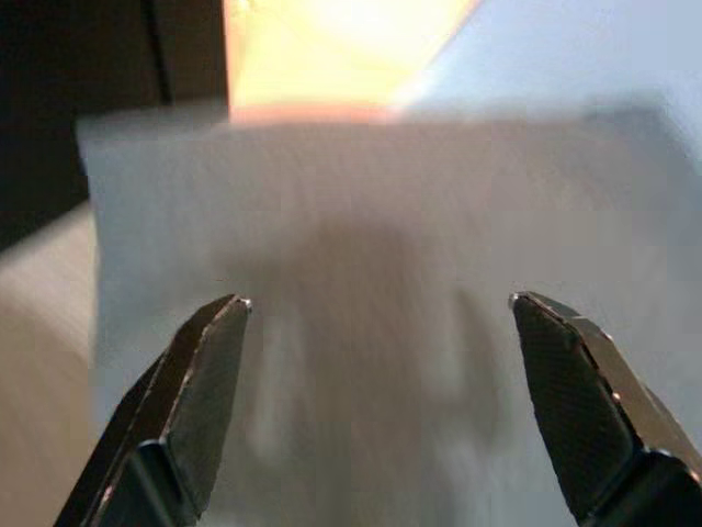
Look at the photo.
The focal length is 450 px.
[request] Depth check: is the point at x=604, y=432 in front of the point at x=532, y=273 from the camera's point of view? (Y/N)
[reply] Y
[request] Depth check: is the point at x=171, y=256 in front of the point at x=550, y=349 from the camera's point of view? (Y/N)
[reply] N
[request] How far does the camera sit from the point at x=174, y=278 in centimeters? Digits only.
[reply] 16.4
